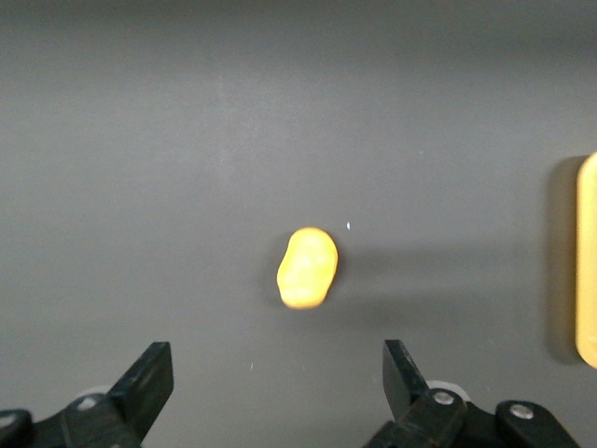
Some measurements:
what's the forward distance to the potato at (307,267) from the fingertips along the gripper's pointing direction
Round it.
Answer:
23 cm.
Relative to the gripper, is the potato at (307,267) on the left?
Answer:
No.
